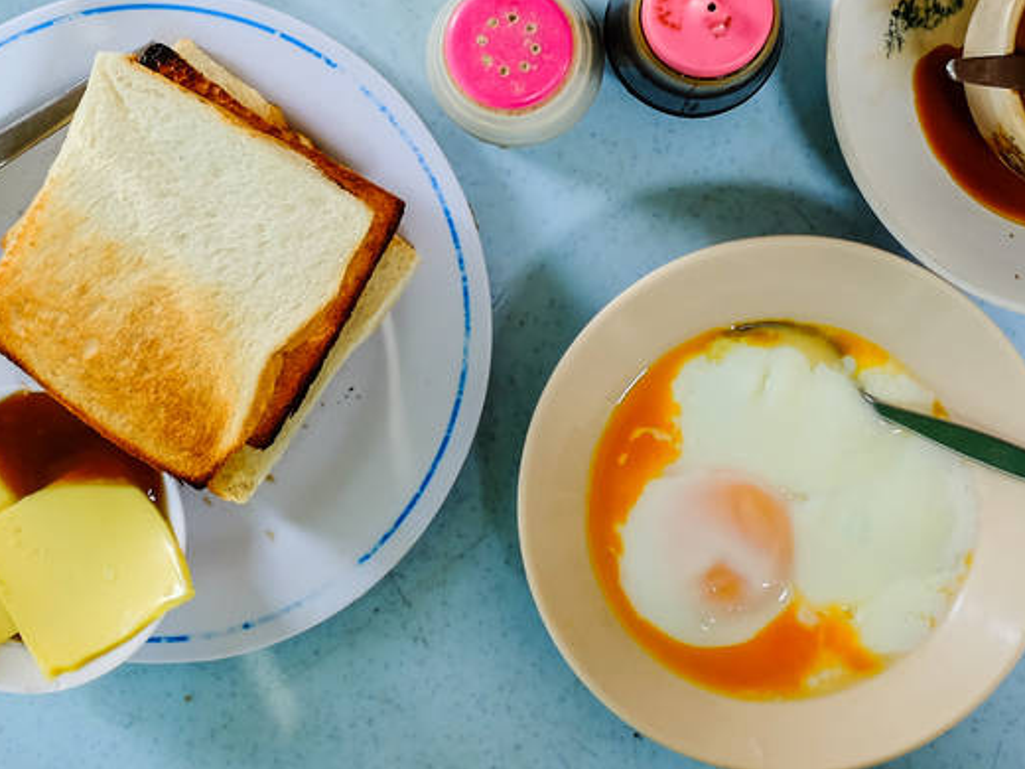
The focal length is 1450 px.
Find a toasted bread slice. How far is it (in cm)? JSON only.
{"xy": [347, 340], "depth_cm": 48.4}
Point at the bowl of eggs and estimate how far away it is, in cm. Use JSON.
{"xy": [787, 509], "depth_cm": 48.4}
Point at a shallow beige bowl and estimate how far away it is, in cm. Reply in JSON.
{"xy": [937, 363], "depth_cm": 47.4}
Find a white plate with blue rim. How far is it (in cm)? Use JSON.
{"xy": [359, 411], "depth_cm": 49.4}
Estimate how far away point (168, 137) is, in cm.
46.3
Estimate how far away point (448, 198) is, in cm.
48.2
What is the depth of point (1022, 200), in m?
0.46
